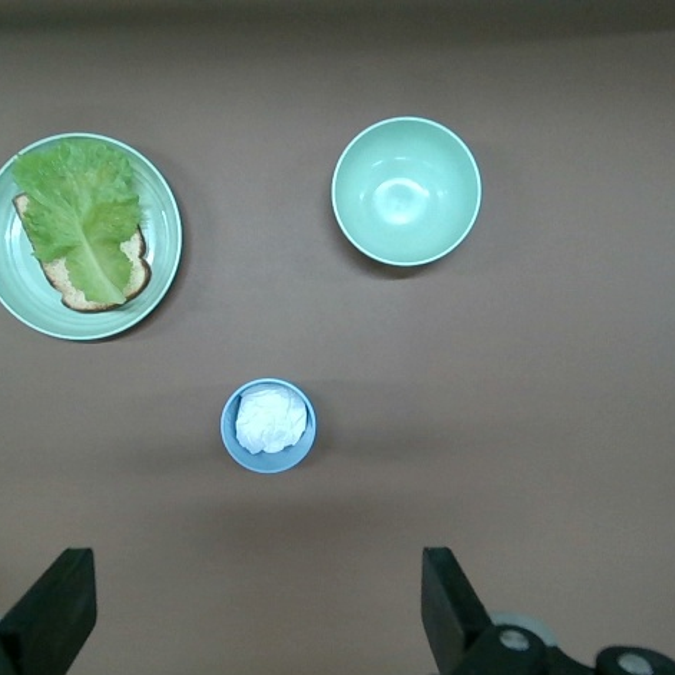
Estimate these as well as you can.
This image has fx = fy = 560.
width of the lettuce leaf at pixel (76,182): 11 centimetres.
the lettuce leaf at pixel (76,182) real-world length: 16 centimetres.
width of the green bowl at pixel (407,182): 14 centimetres.
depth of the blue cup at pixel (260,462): 52 centimetres.
